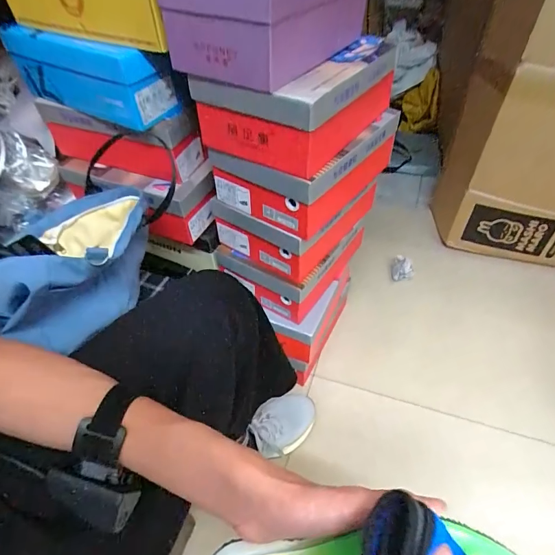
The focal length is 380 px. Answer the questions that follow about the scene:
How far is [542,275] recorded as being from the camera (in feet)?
3.799

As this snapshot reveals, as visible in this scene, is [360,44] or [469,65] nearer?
[360,44]

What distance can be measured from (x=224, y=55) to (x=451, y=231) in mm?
952

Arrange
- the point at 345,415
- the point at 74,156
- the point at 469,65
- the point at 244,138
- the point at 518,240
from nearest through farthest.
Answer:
the point at 244,138
the point at 74,156
the point at 345,415
the point at 518,240
the point at 469,65

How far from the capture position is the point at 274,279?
0.751 metres

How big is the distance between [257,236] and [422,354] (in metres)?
0.686

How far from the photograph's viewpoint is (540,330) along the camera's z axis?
1.106 meters

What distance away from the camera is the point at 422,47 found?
4.999 feet

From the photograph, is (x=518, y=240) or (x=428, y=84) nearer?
(x=518, y=240)

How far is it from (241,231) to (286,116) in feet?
0.909

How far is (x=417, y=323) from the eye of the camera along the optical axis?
1.158 metres

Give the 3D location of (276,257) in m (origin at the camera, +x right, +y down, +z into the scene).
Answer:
(-0.002, -0.038, 0.710)

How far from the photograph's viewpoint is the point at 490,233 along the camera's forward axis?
3.750ft

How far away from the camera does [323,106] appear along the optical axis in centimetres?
50.0

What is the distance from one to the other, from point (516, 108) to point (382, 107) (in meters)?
0.560

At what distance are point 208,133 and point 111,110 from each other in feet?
0.591

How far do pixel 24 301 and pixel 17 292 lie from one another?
0.052ft

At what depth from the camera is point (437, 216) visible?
133.2 centimetres

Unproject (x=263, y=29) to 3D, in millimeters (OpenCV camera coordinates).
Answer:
(-16, -290, 447)

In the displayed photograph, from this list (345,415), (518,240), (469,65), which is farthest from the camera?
(469,65)

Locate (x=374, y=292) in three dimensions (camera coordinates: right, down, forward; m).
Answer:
(0.299, 0.048, 1.184)

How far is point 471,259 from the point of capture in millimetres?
1214

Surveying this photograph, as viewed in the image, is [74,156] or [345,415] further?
[345,415]
